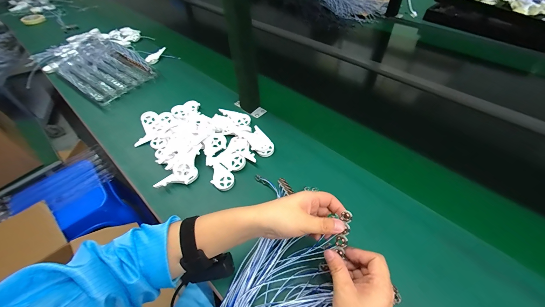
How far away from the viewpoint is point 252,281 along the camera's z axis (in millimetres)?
387

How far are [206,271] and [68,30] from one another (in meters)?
1.284

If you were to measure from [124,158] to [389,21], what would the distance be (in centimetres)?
122.7

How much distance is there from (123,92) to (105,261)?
61.2 centimetres

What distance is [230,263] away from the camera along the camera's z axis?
385 millimetres

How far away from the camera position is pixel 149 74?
0.805 meters

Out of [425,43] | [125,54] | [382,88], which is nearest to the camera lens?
[125,54]

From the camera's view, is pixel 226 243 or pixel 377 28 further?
pixel 377 28

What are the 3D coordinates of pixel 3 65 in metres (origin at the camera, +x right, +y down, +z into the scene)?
(-1.453, -0.474, 1.282)

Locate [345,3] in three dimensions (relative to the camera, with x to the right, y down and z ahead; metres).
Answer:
(0.348, -0.717, 1.138)

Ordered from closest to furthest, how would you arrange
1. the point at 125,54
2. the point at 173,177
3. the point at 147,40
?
the point at 173,177, the point at 125,54, the point at 147,40

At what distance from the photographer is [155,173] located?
0.571 m

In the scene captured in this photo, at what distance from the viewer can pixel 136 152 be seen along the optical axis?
1.993ft

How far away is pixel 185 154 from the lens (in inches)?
21.92

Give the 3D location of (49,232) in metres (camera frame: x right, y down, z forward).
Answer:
(-0.740, 0.261, 0.790)

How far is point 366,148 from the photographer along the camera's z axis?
64.3 centimetres

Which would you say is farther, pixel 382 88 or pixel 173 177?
pixel 382 88

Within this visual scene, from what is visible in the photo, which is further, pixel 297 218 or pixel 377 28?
pixel 377 28

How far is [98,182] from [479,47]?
1641 mm

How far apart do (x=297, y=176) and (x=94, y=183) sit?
78.9 cm

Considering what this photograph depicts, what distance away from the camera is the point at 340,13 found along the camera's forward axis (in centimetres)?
112.0

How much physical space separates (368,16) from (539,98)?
788 millimetres

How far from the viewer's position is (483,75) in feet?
3.534
